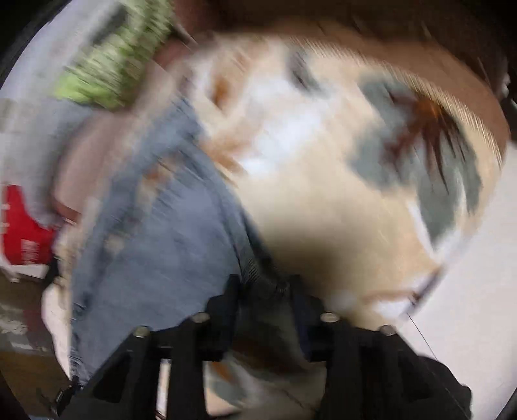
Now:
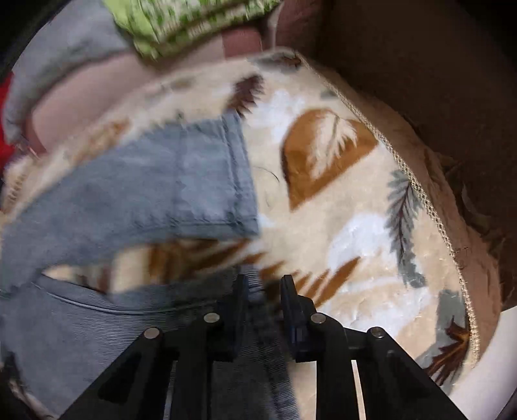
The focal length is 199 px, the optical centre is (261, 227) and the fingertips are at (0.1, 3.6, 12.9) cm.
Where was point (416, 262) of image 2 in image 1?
[315, 75]
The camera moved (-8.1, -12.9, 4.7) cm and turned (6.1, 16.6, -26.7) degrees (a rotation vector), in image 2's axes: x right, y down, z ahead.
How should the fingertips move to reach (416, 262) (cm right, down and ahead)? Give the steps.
In image 1: (315, 75)
Lens distortion: too large to triangulate
Depth ≈ 13.9 cm
Right of the camera ≈ 14.2 cm
Down from the camera ≈ 3.2 cm
From the fingertips = (right, down, depth) - fingertips = (14.2, 3.2, 13.9) - (0.1, 3.6, 12.9) = (14.1, -0.4, 1.0) cm
Is that point where the fingertips would close? no
